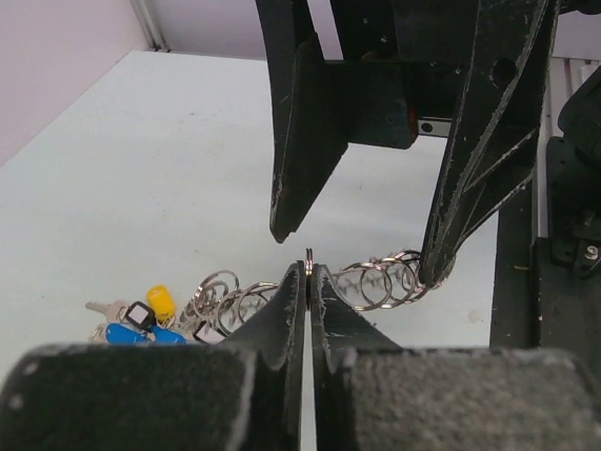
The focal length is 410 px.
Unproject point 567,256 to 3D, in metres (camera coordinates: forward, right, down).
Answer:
(0.410, 0.274, 0.032)

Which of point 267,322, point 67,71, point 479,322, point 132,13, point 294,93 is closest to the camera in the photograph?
point 267,322

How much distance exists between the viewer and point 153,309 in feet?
1.41

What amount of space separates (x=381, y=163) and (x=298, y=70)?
1.213ft

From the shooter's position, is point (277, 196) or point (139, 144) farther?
point (139, 144)

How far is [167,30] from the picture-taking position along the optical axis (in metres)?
0.84

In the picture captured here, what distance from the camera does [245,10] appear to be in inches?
29.78

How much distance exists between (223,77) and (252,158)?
0.749 feet

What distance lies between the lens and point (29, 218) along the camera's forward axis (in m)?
0.54

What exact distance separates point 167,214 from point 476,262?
1.208ft

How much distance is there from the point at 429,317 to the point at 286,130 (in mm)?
278

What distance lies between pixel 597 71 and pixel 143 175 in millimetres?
538

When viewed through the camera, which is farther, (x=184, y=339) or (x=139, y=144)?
(x=139, y=144)

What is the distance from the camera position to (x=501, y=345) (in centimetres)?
37.5

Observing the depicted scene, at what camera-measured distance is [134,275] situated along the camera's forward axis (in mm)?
467

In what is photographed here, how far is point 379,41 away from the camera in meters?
0.20

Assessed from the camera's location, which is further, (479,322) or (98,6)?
(98,6)

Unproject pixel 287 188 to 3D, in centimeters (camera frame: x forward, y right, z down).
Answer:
(19.3, -0.6, -1.8)

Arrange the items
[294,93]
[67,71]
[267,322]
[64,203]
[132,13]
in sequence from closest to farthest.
[267,322], [294,93], [64,203], [67,71], [132,13]

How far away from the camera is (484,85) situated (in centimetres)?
13.9

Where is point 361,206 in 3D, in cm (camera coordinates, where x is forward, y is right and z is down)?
(49.3, 7.4, -2.3)

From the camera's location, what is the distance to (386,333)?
0.39 m

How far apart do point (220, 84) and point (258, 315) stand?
0.67 meters
